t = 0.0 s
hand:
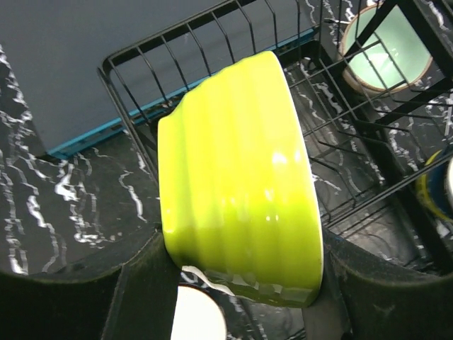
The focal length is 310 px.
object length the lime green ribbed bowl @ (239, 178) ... 8.3 cm
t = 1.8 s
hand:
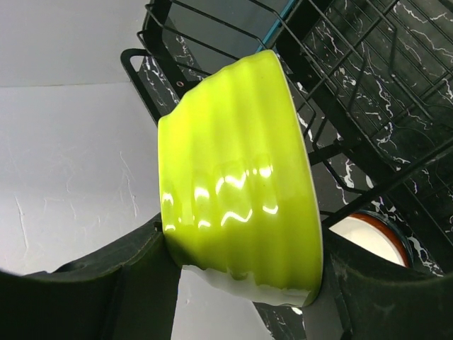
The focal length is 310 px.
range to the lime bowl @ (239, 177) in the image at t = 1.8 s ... 9.3 cm
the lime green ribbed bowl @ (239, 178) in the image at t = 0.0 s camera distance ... 9.3 cm
